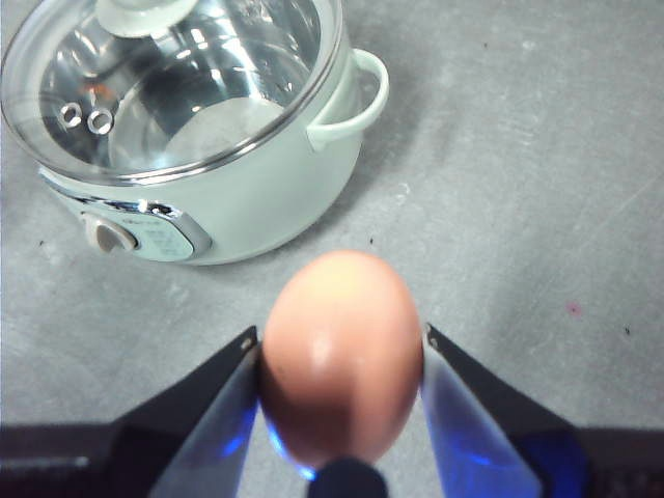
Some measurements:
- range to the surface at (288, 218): 34.3 cm.
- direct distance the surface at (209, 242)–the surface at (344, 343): 24.2 cm.
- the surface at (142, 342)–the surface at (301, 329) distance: 30.8 cm.
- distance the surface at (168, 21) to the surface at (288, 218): 14.6 cm.
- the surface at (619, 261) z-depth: 35.3 cm.
